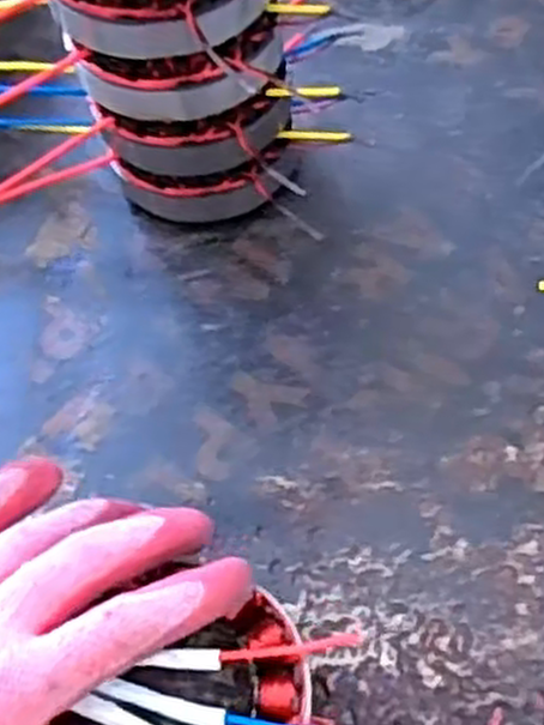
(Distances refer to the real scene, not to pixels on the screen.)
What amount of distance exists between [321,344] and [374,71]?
169 millimetres

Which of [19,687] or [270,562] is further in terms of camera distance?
[270,562]

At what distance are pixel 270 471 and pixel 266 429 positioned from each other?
0.062 ft

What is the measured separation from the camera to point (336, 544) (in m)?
0.36

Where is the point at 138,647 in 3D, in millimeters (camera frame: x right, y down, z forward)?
(-39, 83, 287)

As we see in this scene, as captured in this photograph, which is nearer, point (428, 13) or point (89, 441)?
point (89, 441)

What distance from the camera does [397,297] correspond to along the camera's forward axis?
41.2cm

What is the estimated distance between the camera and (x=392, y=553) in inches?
14.10

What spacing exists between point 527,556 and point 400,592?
0.161 ft

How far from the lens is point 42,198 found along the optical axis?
1.510 feet

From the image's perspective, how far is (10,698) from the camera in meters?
0.27

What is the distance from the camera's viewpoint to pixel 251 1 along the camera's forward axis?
349 mm

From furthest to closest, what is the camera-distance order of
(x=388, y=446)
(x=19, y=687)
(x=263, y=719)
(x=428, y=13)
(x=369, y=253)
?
(x=428, y=13) > (x=369, y=253) > (x=388, y=446) > (x=263, y=719) > (x=19, y=687)

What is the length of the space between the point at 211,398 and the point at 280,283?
0.06m

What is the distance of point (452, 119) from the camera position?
46.0cm

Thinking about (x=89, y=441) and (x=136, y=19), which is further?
(x=89, y=441)

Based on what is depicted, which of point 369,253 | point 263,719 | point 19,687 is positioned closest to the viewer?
point 19,687

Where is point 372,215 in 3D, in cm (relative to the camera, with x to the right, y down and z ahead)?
(4.7, -6.9, 43.9)

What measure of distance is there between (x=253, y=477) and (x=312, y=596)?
5.3 cm

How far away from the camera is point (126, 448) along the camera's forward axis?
0.39m

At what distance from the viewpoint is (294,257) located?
1.415 feet

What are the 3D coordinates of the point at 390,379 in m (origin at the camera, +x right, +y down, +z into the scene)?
(0.049, 0.007, 0.394)

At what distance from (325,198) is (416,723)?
0.771 ft
